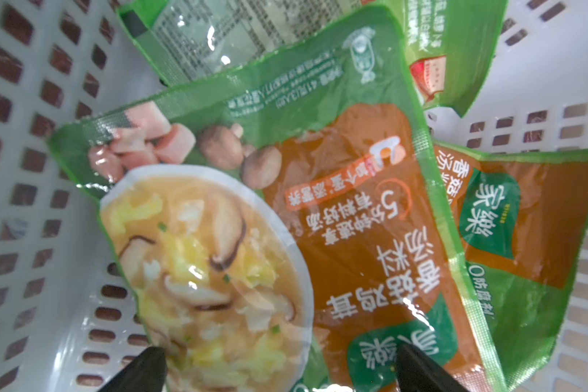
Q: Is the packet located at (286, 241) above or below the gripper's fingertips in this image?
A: Above
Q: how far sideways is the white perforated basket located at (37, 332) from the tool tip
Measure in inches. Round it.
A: 4 in to the left
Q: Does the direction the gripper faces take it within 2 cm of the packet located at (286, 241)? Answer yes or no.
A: No
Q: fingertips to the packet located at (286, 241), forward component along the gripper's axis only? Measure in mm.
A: 12 mm
